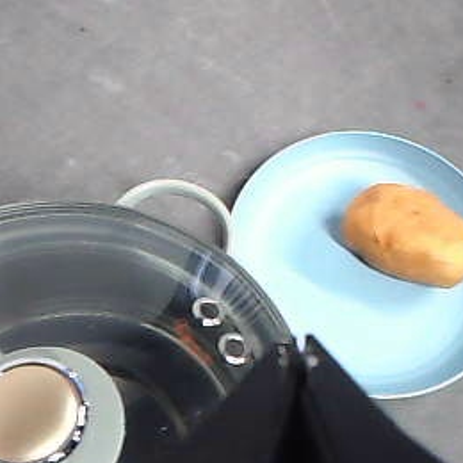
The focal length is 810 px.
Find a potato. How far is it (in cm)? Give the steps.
Pixel: (399, 228)
Opposite edges: (400, 276), (422, 190)
Size in pixels = √((422 - 400)² + (276 - 190)²) = 89 px
True size ≈ 6.3 cm
Distance = focal length × true size / size in pixels = 810 × 6.3 / 89 = 57.3 cm
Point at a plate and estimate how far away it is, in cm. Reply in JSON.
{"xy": [408, 339], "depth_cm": 55.1}
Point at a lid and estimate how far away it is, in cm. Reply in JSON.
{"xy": [24, 353], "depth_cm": 33.3}
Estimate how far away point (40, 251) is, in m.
0.42
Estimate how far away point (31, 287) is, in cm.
42.5
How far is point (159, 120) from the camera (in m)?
0.61
